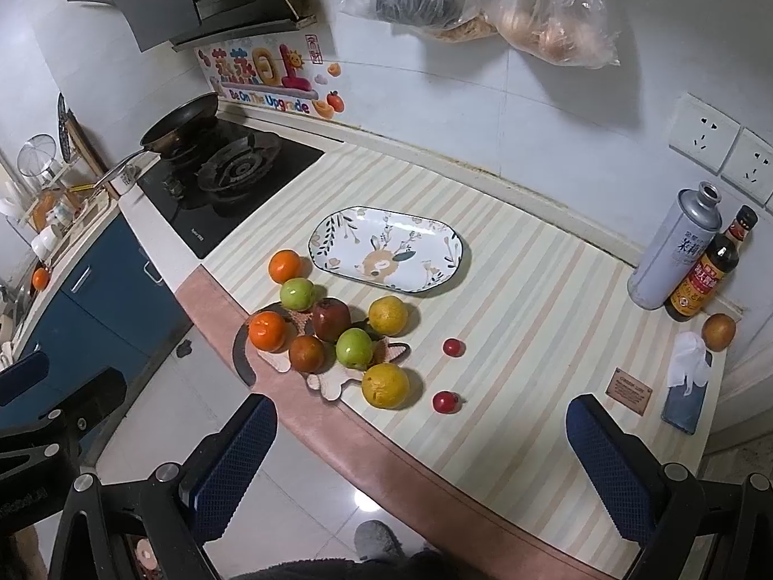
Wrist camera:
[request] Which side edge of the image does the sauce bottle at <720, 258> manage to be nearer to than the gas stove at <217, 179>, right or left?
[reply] right
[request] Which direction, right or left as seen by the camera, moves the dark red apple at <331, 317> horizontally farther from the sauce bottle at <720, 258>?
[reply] left
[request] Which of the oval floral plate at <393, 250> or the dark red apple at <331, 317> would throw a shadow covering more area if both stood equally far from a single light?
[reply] the oval floral plate
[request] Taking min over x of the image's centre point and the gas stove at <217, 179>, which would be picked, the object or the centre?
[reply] the object
